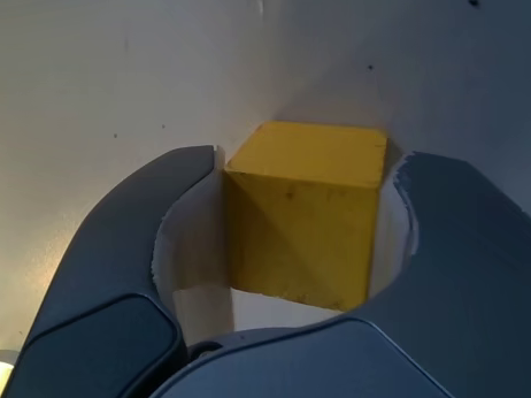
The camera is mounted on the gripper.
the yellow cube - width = 3.6 centimetres
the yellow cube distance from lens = 10.6 centimetres
